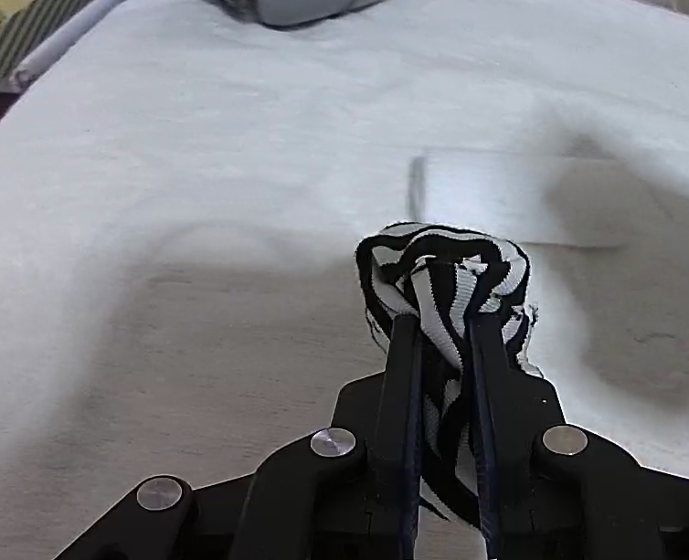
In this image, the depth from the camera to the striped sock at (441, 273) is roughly 11.8 cm.
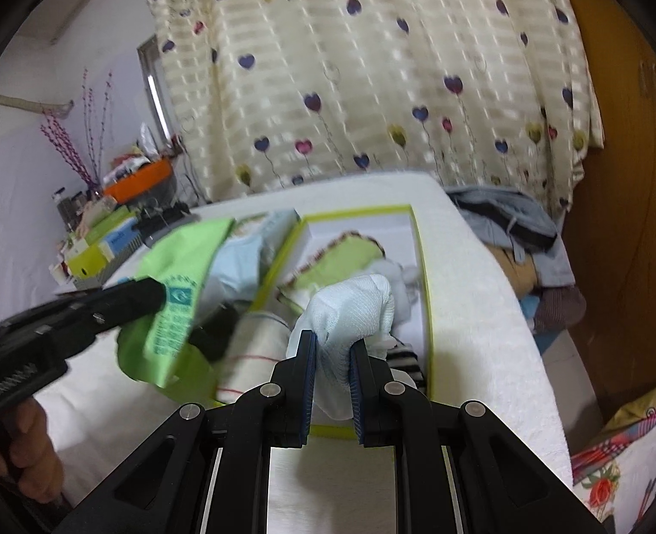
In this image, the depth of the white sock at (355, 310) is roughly 12.3 cm.
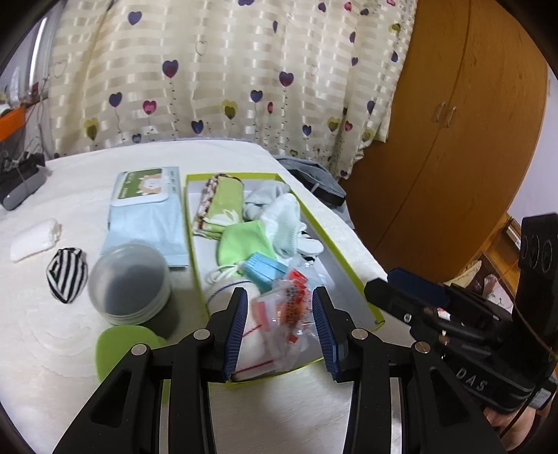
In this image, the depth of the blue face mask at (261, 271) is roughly 18.4 cm.
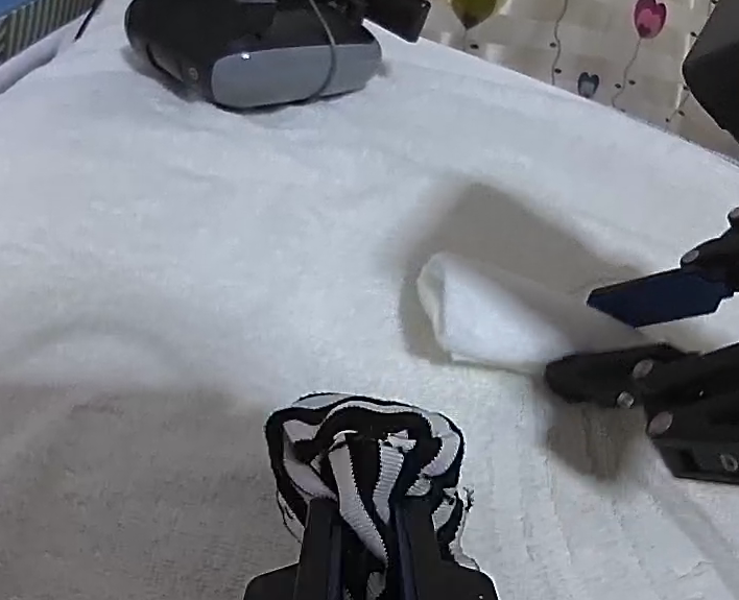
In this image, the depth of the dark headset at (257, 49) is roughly 30.4 cm.
